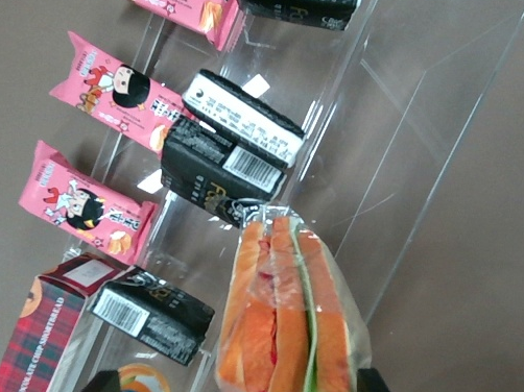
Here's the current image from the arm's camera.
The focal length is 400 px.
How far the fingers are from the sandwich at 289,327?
1.0 in.
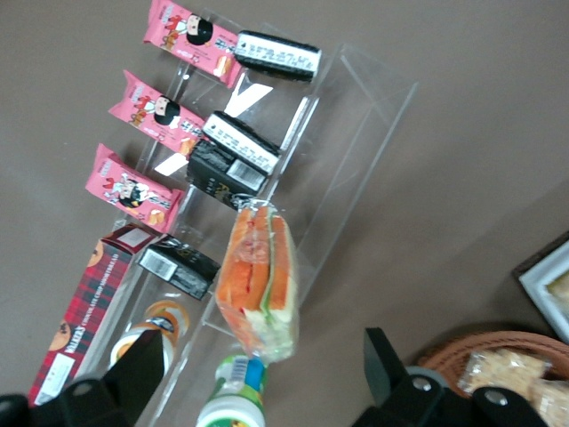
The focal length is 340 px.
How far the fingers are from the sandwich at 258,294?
2.8 in.
